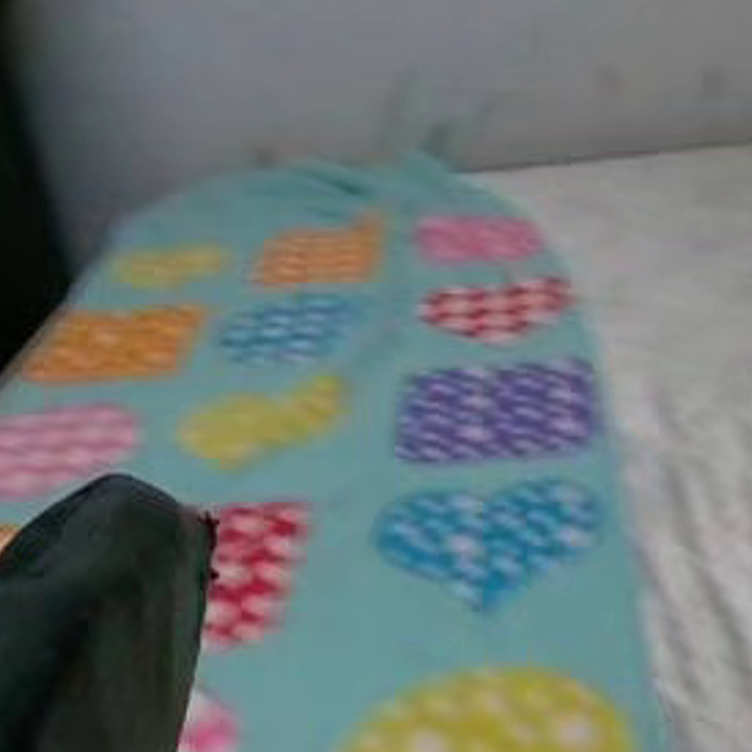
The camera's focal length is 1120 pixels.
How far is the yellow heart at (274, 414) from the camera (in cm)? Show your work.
Physical span ≈ 12.1 cm
Edge pixels: (186, 450), (344, 387)
Span in pixels = √((344 - 186)² + (450 - 387)²) = 170 px
Distance from the camera = focal length · physical span / span in pixels = 1120 · 12.1 / 170 = 79.7 cm
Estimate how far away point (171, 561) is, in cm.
8.6
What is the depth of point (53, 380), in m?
0.86
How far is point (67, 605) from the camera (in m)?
0.07
